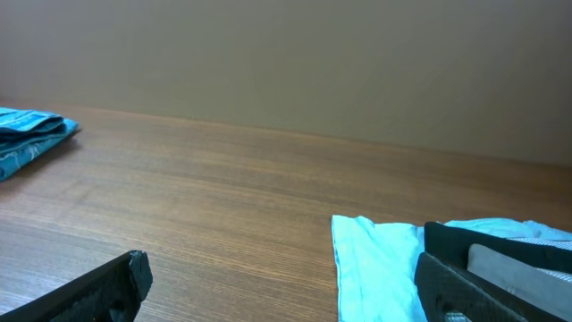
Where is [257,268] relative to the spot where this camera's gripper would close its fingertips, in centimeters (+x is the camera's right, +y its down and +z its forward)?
(-2.8, 8.4, 22.1)

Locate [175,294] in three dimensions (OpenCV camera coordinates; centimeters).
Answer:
(-10.6, 13.3, 28.4)

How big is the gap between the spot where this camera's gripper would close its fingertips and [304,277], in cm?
23.3

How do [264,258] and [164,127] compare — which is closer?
[264,258]

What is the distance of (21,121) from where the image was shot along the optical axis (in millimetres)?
478

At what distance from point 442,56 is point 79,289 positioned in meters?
0.59

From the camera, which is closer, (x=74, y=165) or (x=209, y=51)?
(x=74, y=165)

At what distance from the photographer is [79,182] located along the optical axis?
17.29 inches

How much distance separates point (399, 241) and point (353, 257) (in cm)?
6.8

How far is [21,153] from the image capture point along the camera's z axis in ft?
1.51

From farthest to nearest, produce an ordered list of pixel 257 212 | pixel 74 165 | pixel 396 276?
pixel 74 165
pixel 257 212
pixel 396 276

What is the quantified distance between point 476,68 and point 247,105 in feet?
1.44

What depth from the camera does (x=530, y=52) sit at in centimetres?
47.5

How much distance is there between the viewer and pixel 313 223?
38.5 centimetres

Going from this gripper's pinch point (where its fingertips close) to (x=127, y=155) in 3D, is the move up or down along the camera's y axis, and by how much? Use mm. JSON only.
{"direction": "up", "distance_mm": 43}

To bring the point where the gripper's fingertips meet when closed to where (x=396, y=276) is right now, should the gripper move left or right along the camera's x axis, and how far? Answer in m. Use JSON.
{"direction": "right", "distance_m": 0.121}

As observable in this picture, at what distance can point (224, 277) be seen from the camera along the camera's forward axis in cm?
30.4

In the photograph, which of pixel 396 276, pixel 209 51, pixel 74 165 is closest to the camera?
pixel 396 276

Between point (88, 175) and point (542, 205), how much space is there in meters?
0.71

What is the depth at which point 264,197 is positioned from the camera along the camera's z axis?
1.411 ft

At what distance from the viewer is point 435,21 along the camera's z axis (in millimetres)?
481

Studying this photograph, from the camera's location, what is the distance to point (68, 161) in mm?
492

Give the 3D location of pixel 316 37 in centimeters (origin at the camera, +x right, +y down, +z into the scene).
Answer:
(6.2, -22.6, 53.3)

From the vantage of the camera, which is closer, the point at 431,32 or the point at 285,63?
the point at 431,32

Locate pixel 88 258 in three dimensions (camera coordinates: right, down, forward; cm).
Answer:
(-21.5, 10.8, 31.7)

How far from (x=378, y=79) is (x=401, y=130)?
4.60 inches

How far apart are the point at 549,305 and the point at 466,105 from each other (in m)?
0.39
